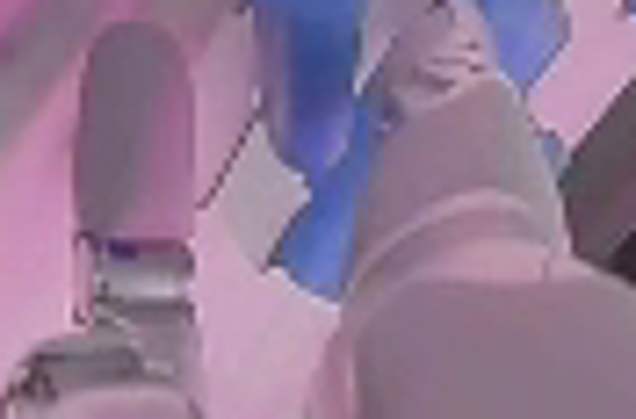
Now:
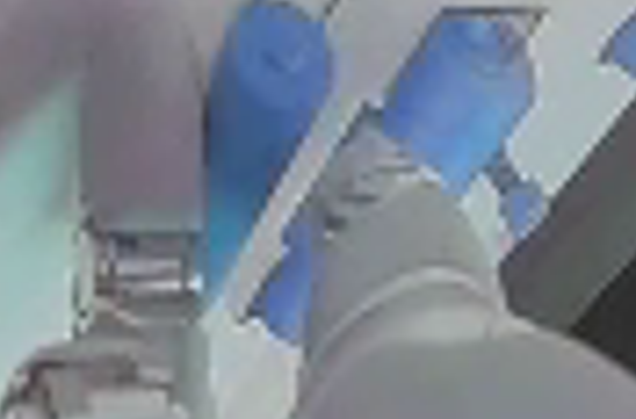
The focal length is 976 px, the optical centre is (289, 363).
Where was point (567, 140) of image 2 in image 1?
[589, 91]
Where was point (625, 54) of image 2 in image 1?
out of view
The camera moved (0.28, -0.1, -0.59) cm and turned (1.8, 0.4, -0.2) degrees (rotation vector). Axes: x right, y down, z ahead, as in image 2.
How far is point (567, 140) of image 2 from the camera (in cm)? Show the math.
Same point in image 1: (589, 91)
Lens distortion: too large to triangulate
Depth: about 31.8 cm
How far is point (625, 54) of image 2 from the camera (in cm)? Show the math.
Same point in image 1: out of view, so can't triangulate
Depth: about 25.3 cm
